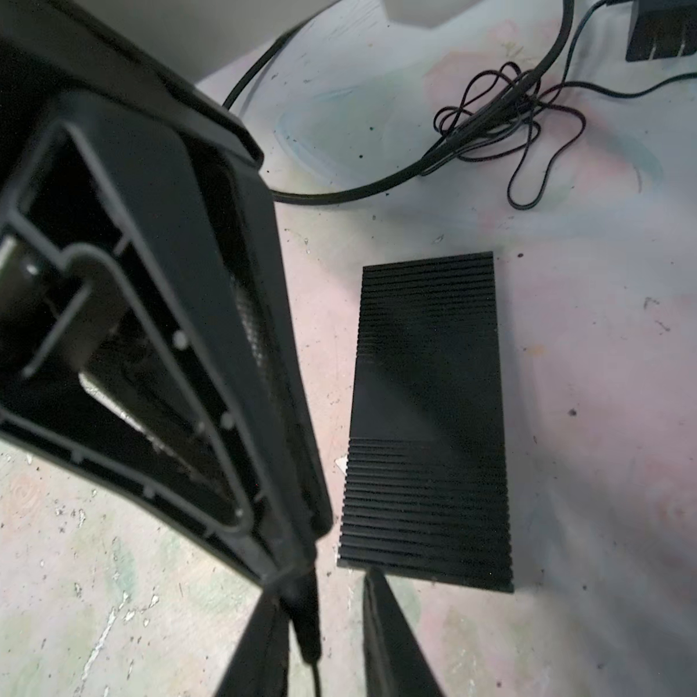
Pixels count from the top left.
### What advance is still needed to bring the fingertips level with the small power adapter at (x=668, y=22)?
Approximately 8.4 in

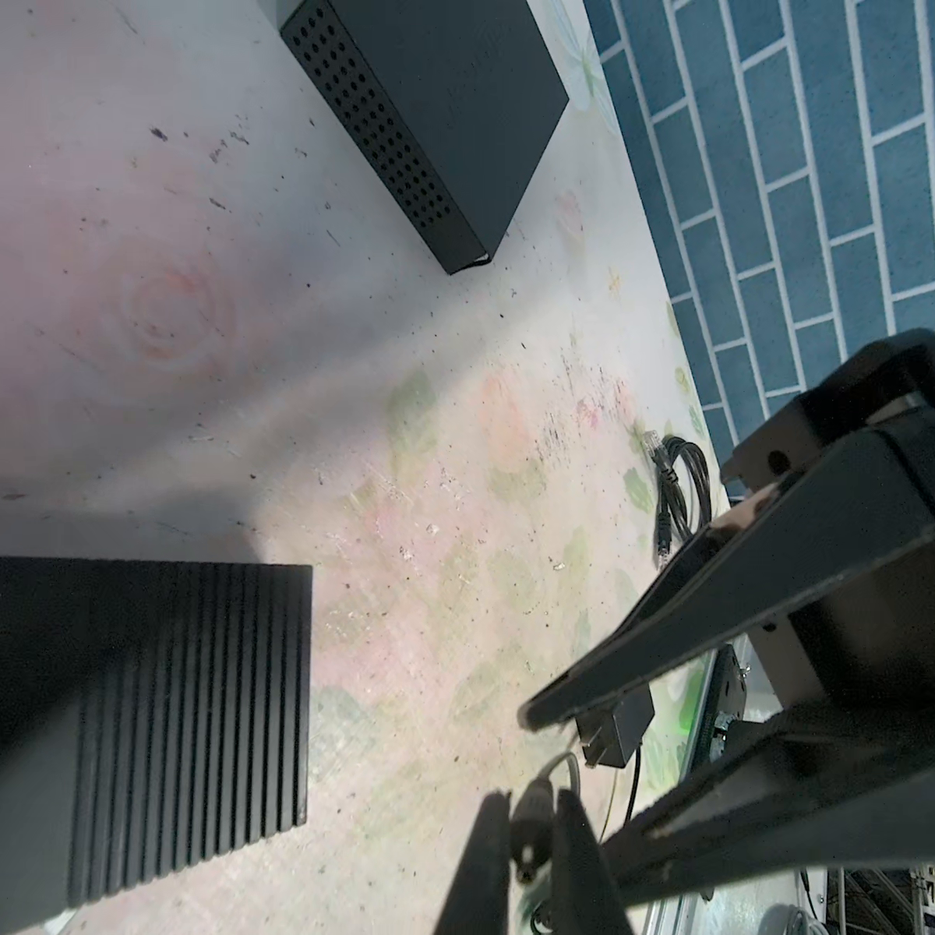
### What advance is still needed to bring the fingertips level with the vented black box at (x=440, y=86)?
Approximately 8.4 in

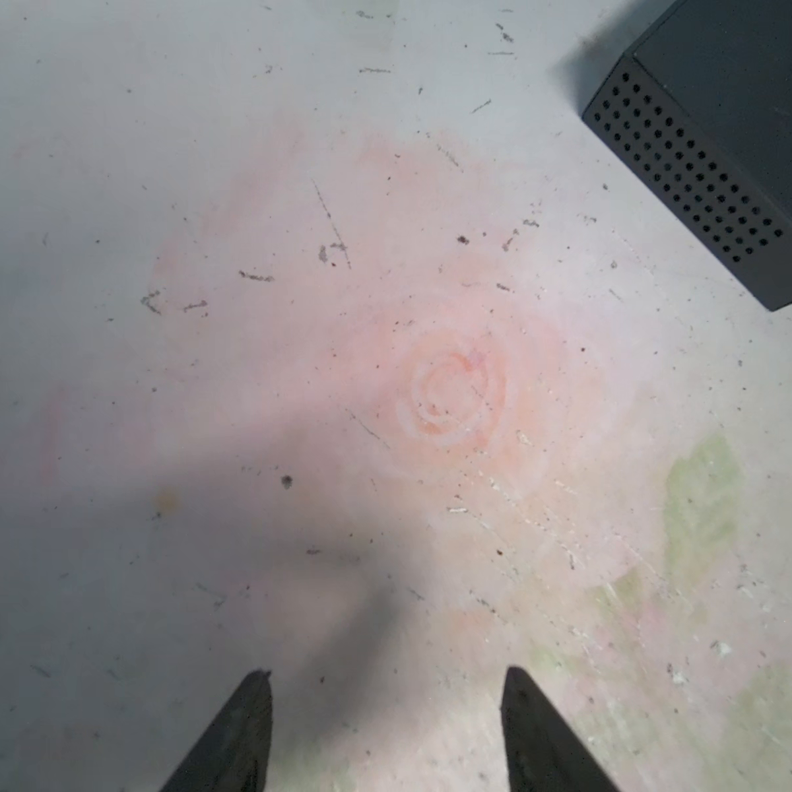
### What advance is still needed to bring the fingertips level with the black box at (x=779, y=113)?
Approximately 4.5 in

